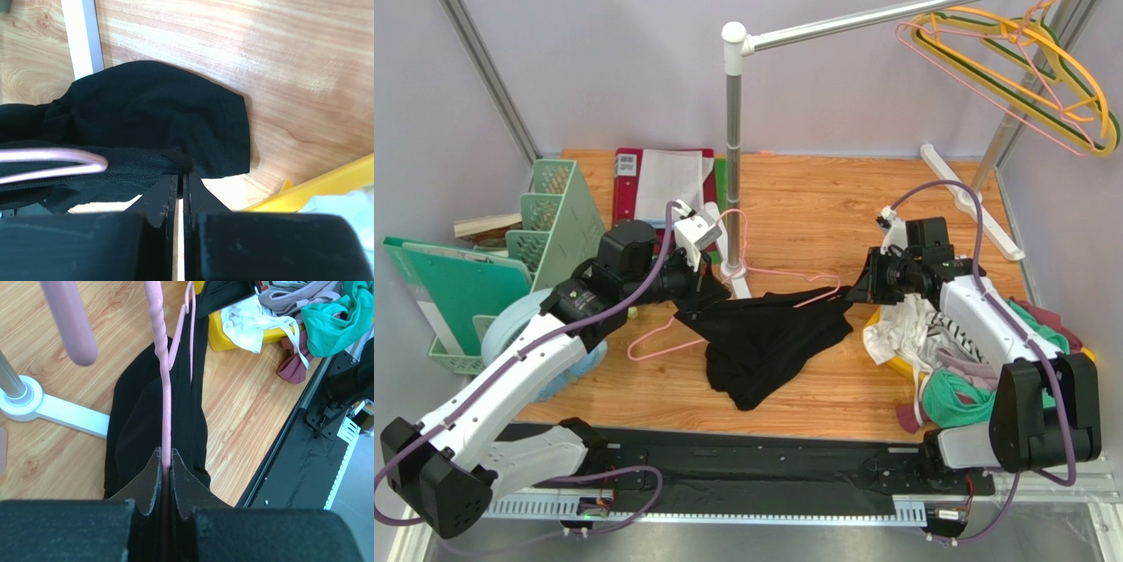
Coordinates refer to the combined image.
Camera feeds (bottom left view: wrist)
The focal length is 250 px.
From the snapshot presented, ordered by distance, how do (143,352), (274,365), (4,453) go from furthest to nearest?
(274,365)
(143,352)
(4,453)

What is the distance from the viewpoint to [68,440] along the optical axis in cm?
34.8

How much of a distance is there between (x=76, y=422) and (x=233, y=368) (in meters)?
0.28

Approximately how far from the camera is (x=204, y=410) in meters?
0.43

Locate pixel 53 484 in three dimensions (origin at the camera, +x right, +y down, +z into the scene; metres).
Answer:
(-0.182, 0.086, 0.329)

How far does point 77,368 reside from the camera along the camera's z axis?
377 millimetres

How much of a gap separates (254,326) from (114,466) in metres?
0.31

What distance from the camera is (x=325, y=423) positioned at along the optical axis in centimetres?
48.4

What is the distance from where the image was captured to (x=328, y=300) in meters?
0.46

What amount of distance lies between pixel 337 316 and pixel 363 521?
365mm

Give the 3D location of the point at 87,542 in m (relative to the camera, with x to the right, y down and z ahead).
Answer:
(-0.012, 0.015, 0.030)

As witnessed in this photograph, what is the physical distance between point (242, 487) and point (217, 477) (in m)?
0.05

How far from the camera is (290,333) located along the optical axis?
438 millimetres

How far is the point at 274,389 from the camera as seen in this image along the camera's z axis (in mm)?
484

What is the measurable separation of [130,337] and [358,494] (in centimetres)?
49.4

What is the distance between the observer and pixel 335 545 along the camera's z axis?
0.03 meters

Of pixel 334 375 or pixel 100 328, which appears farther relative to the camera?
pixel 334 375

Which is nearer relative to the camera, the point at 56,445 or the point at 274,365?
the point at 56,445

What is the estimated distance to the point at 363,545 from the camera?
458mm

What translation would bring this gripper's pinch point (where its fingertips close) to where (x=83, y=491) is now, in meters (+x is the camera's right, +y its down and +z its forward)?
(-0.132, 0.077, 0.191)

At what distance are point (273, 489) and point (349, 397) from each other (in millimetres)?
215

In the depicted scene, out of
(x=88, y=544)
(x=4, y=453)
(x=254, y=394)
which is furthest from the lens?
(x=254, y=394)

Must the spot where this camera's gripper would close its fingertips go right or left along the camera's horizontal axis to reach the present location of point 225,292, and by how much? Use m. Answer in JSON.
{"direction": "right", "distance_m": 0.059}

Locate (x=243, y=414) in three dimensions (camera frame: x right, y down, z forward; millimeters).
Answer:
(98, -12, 449)

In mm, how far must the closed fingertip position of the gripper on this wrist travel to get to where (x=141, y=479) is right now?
52

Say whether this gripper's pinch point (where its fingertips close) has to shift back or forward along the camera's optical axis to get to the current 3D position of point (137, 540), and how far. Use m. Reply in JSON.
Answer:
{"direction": "back", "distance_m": 0.107}

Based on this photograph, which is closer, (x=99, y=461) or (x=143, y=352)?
(x=99, y=461)
